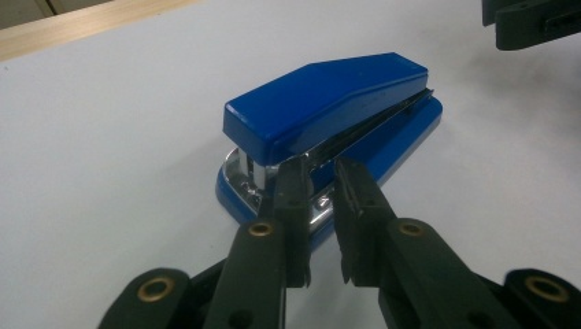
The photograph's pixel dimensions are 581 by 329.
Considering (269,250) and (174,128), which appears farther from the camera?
(174,128)

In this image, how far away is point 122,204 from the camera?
13.6 centimetres

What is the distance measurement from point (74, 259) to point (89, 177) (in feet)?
0.14

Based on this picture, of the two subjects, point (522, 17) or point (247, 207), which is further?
point (522, 17)

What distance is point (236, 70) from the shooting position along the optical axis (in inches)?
8.00

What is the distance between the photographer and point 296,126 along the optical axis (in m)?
0.10

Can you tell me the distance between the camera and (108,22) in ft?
0.91

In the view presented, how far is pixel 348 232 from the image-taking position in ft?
0.26

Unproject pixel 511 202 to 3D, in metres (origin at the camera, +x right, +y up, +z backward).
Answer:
(0.110, -0.019, -0.147)

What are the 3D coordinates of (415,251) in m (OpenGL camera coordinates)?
(0.026, -0.018, -0.062)

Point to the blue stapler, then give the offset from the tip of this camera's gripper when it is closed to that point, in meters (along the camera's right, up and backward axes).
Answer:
(329, 103), offset (0.004, 0.029, 0.011)

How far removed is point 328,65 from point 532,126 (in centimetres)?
15.0

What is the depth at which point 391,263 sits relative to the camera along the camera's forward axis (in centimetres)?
6.7

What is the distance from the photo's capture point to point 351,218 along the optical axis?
0.254 feet

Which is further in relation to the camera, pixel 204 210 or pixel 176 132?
pixel 176 132

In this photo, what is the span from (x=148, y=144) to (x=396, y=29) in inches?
8.49

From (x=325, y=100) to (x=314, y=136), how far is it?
0.066 ft

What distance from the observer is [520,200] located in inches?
5.82
